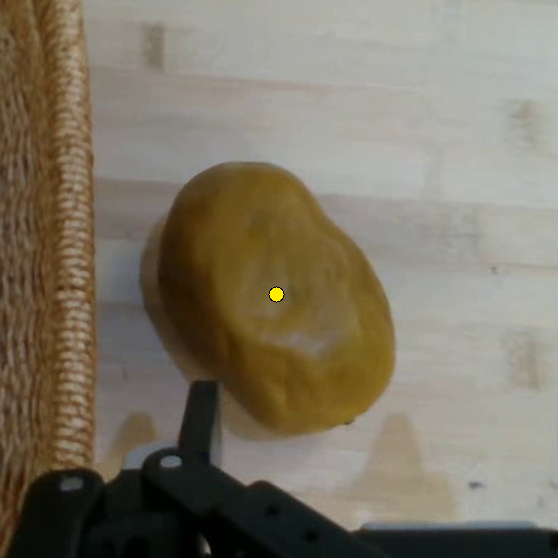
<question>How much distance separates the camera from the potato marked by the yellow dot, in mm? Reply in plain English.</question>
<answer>The camera is 224 mm from the potato marked by the yellow dot.</answer>
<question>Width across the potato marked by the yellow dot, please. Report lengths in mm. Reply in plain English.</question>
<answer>Somewhere near 90 mm.</answer>
